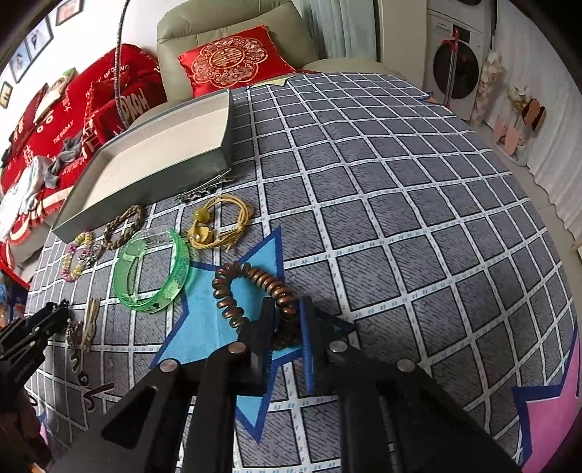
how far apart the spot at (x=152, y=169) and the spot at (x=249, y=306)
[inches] 9.2in
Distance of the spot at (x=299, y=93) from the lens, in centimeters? 30.6cm
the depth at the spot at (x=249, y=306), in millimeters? 136mm
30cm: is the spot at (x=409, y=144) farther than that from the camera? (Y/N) N
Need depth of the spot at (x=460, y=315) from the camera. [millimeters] 108mm
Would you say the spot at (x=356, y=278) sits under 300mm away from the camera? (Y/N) Y
